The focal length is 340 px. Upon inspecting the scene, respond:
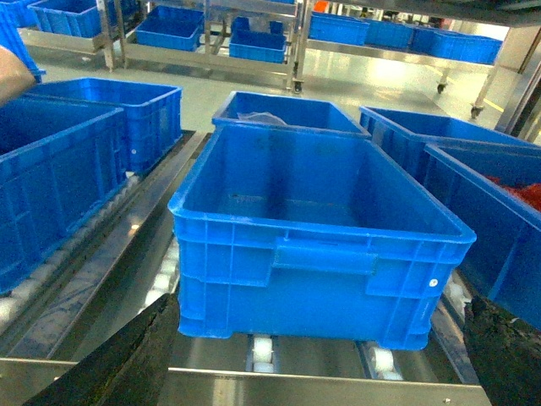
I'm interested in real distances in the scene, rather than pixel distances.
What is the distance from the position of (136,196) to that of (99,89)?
0.570m

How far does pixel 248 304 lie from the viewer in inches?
15.17

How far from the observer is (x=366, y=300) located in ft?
1.267

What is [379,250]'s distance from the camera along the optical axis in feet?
1.138

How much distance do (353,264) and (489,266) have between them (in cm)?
31.9

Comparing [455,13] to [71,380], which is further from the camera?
[455,13]

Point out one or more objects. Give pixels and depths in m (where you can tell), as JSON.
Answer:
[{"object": "empty crate", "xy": [312, 236], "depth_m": 0.333}, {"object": "rail", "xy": [254, 375]}]

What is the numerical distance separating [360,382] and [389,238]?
0.514 ft

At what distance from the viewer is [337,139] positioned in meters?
0.746

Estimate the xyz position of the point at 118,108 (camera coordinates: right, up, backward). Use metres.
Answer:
(-0.339, 0.215, -0.718)

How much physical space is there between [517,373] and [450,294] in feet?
1.708

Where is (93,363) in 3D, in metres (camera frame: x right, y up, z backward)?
(-0.038, -0.032, -0.069)

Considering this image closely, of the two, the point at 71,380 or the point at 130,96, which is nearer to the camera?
the point at 71,380

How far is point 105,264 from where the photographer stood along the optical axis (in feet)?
1.626

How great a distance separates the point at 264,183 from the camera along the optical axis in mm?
784

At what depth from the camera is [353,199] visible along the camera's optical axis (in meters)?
0.767

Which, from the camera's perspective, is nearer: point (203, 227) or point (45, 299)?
point (203, 227)

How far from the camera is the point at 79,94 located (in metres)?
1.048
